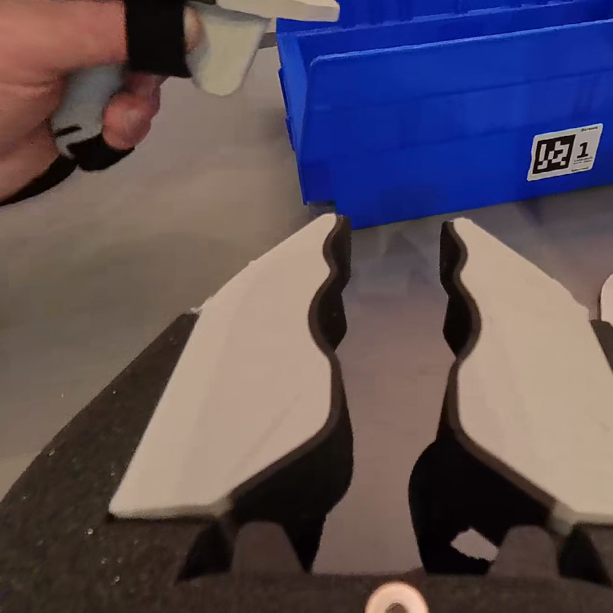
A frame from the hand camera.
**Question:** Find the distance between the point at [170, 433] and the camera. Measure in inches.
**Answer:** 3.0

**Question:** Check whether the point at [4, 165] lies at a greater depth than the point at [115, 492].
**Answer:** Yes.

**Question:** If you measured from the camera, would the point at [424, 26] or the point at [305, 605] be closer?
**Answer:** point at [305, 605]

